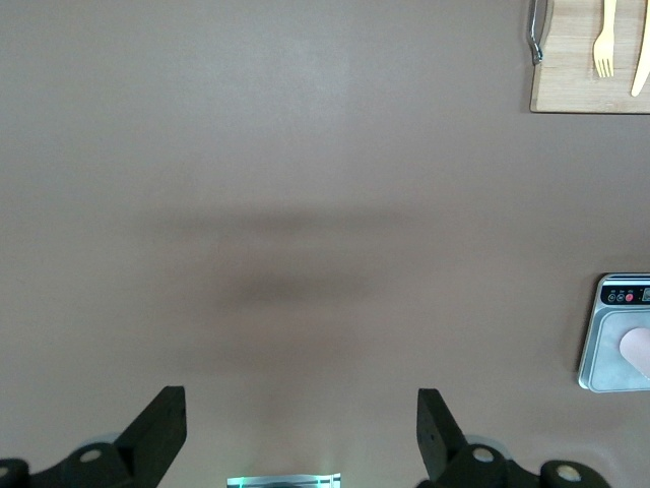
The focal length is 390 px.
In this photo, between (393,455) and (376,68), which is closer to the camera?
(376,68)

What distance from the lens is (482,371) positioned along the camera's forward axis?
64.2cm

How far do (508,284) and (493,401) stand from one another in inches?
8.31

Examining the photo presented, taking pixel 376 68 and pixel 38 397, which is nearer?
pixel 376 68

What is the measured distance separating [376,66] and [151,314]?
462mm

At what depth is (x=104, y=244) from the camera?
0.535 meters

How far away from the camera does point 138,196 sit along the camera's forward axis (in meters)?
0.521

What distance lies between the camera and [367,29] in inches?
19.24

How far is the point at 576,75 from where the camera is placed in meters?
0.521

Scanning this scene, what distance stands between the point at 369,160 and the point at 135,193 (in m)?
0.315

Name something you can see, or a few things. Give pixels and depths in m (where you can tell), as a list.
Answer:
- wooden cutting board [570,90]: 0.526 m
- pink cup [640,352]

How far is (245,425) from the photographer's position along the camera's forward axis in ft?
2.078

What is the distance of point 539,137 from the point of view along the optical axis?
0.544 m

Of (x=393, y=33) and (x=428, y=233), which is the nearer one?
(x=393, y=33)

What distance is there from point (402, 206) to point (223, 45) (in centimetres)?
31.0

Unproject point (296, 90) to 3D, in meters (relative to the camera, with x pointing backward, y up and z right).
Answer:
(-0.502, 0.201, -0.041)

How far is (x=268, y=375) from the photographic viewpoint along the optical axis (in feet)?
2.006

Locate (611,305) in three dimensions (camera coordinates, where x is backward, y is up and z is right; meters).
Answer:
(-0.610, -0.089, 0.443)
